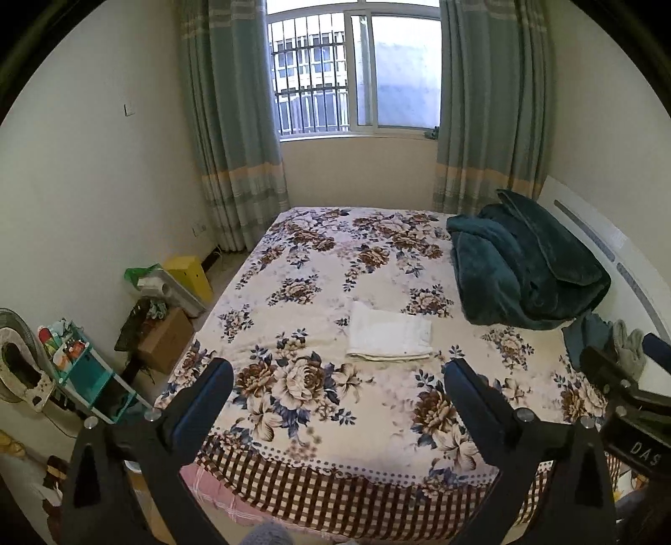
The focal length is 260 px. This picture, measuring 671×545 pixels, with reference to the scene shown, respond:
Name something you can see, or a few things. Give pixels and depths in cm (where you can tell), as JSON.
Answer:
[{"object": "flowered bedspread", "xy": [319, 268], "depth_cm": 119.3}, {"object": "yellow bin", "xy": [189, 275], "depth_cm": 155.5}, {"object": "teal shelf", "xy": [84, 369]}]

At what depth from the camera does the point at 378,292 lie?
3.442ft

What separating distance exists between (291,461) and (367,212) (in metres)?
1.440

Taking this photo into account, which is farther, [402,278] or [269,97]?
[269,97]

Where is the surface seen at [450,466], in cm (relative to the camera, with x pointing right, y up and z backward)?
(29.8, -49.2, -50.4)

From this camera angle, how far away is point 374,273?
114.6 centimetres

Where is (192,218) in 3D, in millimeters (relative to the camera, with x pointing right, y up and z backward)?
(-1240, 535, -1898)

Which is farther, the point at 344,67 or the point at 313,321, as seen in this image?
the point at 344,67

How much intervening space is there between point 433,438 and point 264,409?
493 mm

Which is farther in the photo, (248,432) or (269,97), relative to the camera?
(269,97)

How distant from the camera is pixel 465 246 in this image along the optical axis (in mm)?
1059

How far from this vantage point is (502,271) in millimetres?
862

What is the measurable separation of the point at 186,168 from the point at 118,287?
1.108m

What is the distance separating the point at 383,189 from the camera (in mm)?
1837

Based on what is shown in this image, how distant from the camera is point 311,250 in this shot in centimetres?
131.7

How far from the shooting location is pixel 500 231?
3.382ft

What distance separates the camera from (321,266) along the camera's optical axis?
1205mm

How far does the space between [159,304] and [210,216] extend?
111.3 cm
